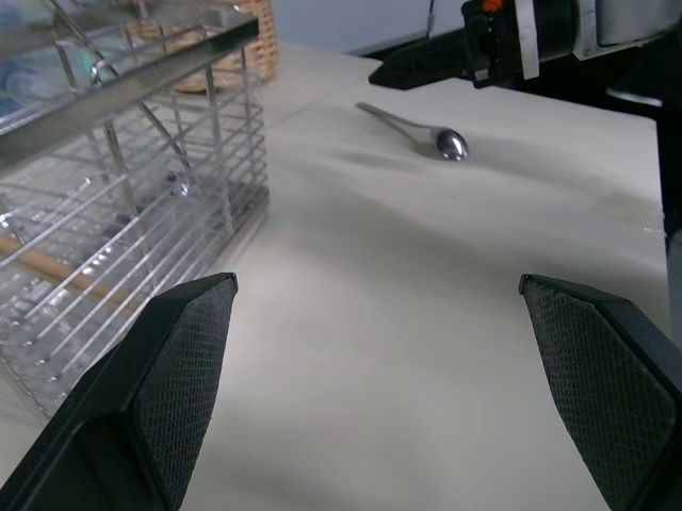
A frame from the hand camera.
How far does the point at (490,214) lie from the point of view of this shot in centimetres? Reply in plain English.
34.9 cm, roughly.
Is the point at (602,194) nearer to the camera than the point at (195,417), or the other way round? Reply in plain English.
The closer one is the point at (195,417).
In terms of depth, which comes first from the camera: the point at (473,210) or the point at (158,262)? Reply in plain English.
That's the point at (158,262).
distance from camera to the point at (578,52) in centimetres? Reply in plain English.
25.3 cm.
